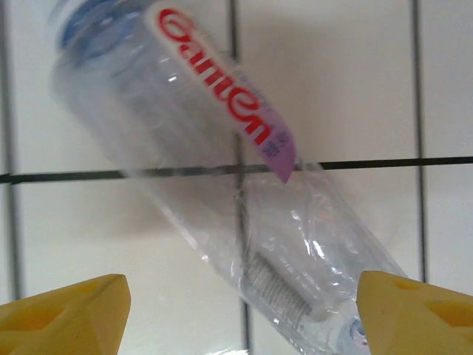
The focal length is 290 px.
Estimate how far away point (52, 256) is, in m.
0.13
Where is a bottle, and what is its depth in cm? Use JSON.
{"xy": [142, 75], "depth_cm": 13.2}
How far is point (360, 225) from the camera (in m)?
0.15
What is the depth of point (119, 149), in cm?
13.0
